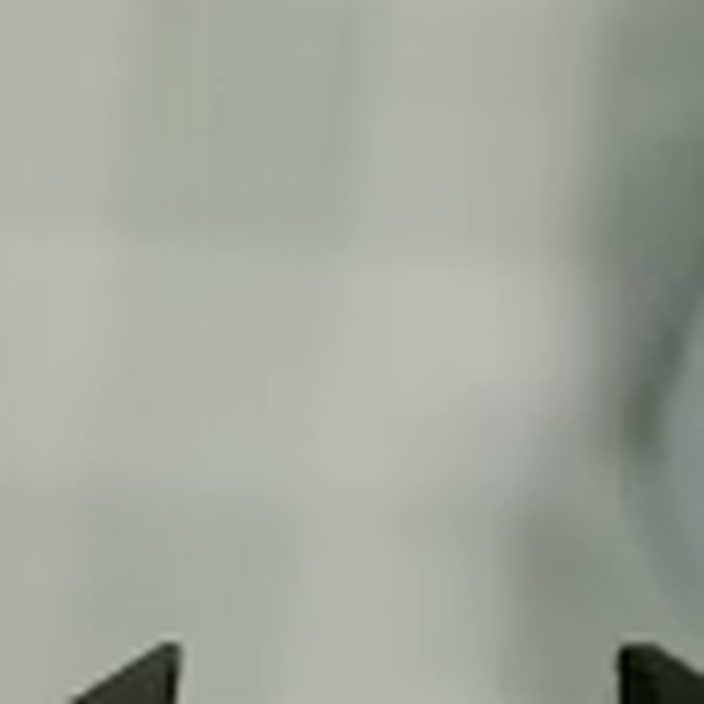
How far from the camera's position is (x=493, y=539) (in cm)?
33.1

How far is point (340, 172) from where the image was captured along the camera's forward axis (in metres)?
0.312

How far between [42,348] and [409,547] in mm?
77

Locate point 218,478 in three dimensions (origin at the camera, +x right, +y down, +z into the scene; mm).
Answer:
(-24, 23, 319)

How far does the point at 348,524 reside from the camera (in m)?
0.325

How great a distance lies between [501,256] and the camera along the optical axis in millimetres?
321

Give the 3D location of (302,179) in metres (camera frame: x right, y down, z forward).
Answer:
(-0.009, -0.030, 0.311)

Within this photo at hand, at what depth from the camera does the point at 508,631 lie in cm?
33.5

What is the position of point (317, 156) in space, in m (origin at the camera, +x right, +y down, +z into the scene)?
(-0.006, -0.035, 0.310)

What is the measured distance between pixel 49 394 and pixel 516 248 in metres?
0.088

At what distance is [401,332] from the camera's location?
320mm

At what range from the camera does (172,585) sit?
320mm

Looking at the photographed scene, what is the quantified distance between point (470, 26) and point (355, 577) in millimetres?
103

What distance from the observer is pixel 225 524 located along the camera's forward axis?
1.050 feet

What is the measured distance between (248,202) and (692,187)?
0.273 feet

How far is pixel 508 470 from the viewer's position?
329 mm

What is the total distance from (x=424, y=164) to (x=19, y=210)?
0.072m
